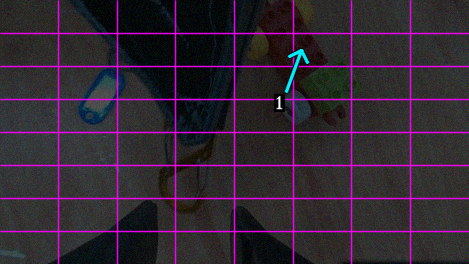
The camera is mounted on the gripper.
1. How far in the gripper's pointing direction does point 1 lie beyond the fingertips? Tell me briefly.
18.0 cm or so.
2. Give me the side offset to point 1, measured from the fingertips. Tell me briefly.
Just about 8.1 cm right.
